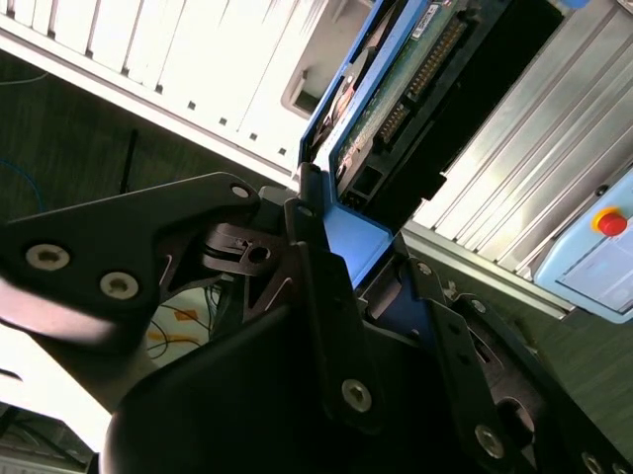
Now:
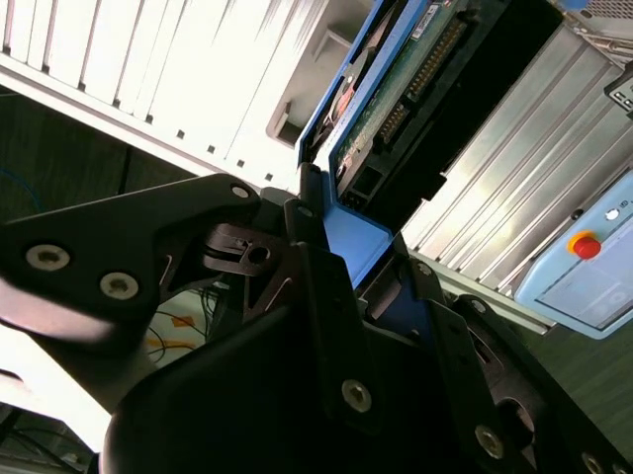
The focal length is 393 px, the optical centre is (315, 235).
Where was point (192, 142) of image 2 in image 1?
[203, 114]
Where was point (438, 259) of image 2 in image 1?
[455, 239]
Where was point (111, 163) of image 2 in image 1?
[113, 153]
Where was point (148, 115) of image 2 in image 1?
[158, 84]
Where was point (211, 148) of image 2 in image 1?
[222, 120]
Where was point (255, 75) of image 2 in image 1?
[270, 41]
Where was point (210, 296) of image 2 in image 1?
[213, 289]
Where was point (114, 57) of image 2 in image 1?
[123, 22]
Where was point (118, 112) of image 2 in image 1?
[126, 80]
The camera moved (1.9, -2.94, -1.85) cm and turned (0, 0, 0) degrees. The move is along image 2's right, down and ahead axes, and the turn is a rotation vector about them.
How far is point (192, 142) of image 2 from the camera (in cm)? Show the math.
Same point in image 1: (203, 114)
Lens distortion: small
Without the rotation = (203, 114) rotated by (0, 0, 0) degrees = (203, 114)
Shift in y = 114 - 142 = -28 px
Pixels from centre = 114 - 235 = -121 px
Depth = (focal length × move down - pixels from centre × move ahead) / shift = (393 × (-2.94) - (-121) × (-1.85)) / (-28) = (-1155.42 - 223.85) / (-28) = -1379.27 / (-28) = 49.3 cm
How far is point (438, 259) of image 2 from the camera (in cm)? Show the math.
Same point in image 1: (455, 239)
Lens distortion: small
Without the rotation = (455, 239) rotated by (0, 0, 0) degrees = (455, 239)
Shift in y = 239 - 259 = -20 px
Pixels from centre = 239 - 235 = 4 px
Depth = (focal length × move down - pixels from centre × move ahead) / shift = (393 × (-2.94) - 4 × (-1.85)) / (-20) = (-1155.42 - (-7.4)) / (-20) = -1148.02 / (-20) = 57.4 cm
